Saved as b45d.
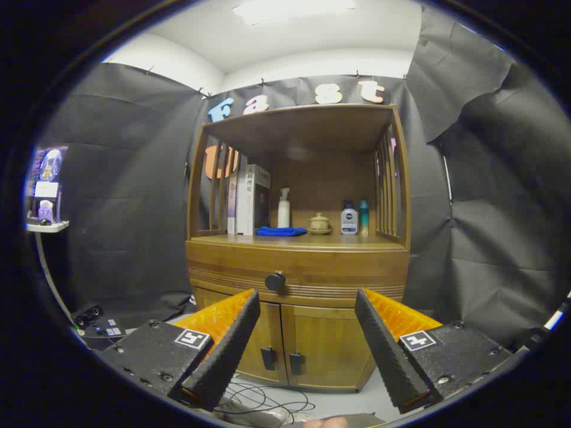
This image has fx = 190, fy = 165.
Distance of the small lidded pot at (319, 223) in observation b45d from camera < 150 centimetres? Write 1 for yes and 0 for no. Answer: 1
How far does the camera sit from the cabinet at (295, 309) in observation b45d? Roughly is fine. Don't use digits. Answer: thirty-eight centimetres
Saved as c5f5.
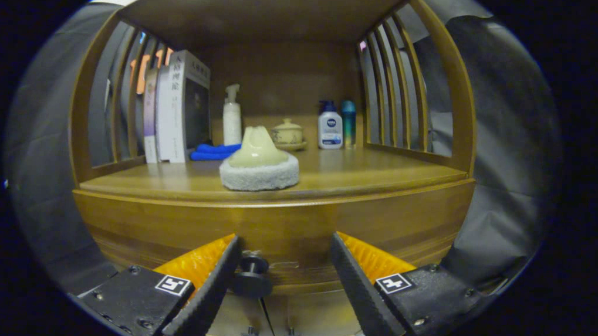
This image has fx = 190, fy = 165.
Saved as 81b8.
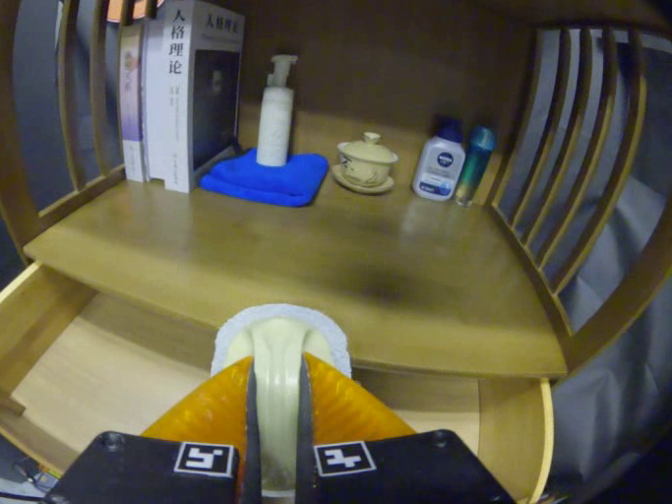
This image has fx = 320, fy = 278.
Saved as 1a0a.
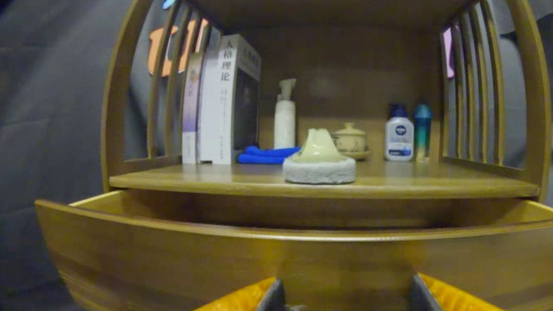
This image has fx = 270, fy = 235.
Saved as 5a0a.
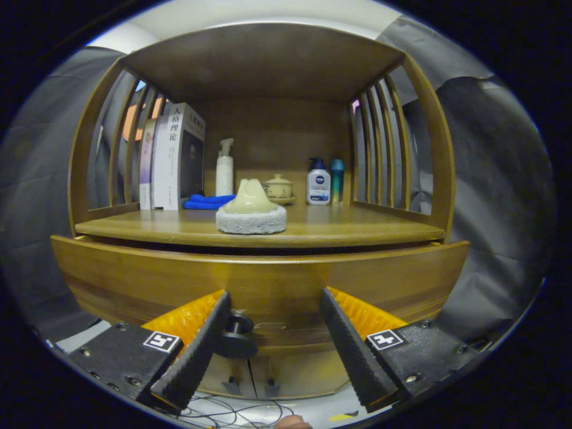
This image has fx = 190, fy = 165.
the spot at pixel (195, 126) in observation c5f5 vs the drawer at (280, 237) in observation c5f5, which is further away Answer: the spot at pixel (195, 126) in observation c5f5
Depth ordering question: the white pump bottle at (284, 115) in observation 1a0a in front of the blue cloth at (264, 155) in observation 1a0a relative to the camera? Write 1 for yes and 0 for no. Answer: 0
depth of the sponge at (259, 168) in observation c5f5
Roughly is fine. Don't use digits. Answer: fifteen centimetres
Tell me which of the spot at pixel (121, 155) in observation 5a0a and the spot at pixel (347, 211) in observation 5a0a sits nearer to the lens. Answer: the spot at pixel (347, 211) in observation 5a0a
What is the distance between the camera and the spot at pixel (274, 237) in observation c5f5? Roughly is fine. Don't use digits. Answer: fourteen centimetres
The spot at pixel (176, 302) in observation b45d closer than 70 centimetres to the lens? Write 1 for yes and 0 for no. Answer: 0
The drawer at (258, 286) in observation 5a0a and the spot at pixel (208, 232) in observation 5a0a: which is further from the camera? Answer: the spot at pixel (208, 232) in observation 5a0a
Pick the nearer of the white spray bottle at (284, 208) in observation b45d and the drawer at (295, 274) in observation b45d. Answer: the drawer
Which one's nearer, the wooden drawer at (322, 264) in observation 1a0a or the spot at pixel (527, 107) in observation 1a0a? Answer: the wooden drawer at (322, 264) in observation 1a0a
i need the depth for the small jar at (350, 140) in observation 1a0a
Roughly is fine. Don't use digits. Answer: forty-nine centimetres
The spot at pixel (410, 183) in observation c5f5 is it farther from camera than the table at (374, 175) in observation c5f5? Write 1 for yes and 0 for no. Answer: 0
